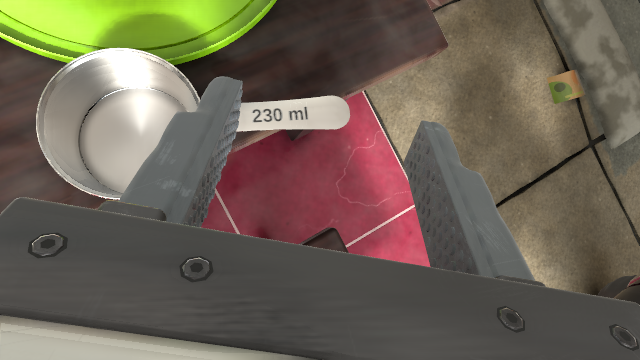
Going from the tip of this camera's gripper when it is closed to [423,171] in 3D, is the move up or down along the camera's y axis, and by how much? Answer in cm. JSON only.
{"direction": "down", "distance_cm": 1.8}

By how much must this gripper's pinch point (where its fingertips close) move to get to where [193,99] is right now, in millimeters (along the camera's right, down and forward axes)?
(-74, -24, 74)

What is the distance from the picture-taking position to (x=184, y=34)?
0.886 feet

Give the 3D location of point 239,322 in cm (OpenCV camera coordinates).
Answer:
(-1.1, 1.9, 5.4)

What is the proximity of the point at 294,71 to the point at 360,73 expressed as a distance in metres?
0.051

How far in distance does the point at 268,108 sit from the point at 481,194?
5.65 inches

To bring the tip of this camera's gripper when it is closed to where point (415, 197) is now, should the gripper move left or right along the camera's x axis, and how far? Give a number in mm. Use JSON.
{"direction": "right", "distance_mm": 30}

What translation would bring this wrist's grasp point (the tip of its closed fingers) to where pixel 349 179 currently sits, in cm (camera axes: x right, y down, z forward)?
(4.6, 2.0, 52.3)

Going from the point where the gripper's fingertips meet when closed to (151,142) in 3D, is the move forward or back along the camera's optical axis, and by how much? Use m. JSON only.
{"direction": "forward", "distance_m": 0.106}

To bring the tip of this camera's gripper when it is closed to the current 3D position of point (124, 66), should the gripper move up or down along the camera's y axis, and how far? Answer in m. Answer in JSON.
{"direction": "up", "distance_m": 0.043}

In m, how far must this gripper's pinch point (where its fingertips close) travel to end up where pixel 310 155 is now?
0.510

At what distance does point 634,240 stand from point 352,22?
842 mm

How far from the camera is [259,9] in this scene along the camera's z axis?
0.285 metres

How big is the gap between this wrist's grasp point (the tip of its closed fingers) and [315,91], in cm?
14.7

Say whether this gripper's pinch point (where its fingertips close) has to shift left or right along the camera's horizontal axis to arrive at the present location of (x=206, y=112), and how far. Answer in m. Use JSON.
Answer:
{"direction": "left", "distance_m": 0.036}

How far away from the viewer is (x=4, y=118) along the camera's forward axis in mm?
239

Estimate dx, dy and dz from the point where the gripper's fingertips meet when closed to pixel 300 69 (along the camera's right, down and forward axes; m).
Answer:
(-0.017, -0.059, 0.139)

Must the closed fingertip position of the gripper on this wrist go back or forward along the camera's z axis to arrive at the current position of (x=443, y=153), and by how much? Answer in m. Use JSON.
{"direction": "back", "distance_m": 0.019}

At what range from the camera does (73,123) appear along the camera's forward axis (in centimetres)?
23.6

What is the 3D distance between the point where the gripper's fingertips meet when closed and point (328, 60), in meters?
0.160
